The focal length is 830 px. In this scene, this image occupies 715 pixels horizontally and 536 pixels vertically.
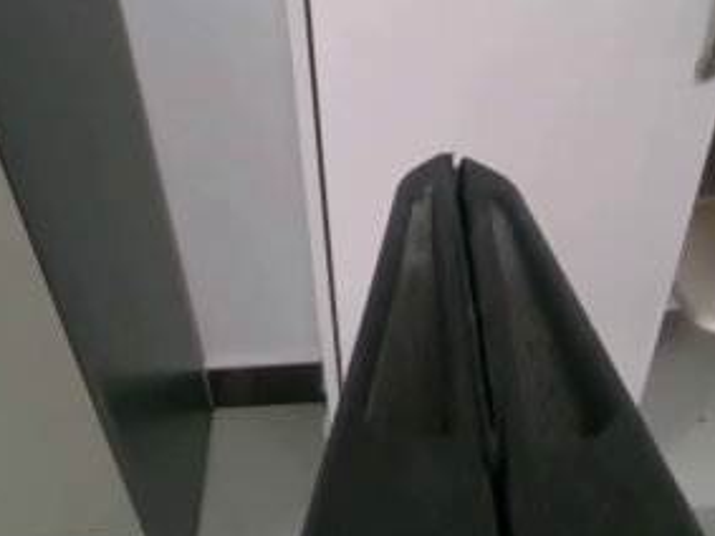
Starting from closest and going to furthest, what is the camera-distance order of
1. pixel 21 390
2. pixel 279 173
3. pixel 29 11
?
pixel 29 11 < pixel 21 390 < pixel 279 173

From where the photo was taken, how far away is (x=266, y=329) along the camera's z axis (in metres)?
0.945

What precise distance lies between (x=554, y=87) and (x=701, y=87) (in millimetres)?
83

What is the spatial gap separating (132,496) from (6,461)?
102mm

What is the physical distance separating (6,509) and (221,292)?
0.294 metres

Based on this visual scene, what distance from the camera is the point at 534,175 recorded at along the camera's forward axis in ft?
1.585

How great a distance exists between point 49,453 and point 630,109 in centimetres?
48.8

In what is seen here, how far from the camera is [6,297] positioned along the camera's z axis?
20.92 inches

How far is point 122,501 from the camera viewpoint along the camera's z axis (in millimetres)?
702

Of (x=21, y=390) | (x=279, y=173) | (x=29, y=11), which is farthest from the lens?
(x=279, y=173)

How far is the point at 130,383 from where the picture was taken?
26.66 inches

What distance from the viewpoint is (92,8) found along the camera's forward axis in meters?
0.599

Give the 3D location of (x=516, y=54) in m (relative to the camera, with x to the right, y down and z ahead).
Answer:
(0.082, -0.111, 0.426)

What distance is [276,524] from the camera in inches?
36.36

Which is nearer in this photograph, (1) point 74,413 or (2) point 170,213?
(1) point 74,413

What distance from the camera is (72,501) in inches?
27.54

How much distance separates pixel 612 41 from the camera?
0.425 meters

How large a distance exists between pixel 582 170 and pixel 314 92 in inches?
6.50

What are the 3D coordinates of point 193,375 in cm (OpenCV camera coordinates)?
(-17.5, 11.2, 90.3)

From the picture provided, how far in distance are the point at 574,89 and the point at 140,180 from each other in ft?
1.355

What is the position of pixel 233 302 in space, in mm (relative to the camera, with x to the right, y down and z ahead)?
(-135, 35, 913)

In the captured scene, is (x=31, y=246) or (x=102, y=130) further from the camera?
(x=102, y=130)

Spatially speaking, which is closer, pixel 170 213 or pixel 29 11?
pixel 29 11
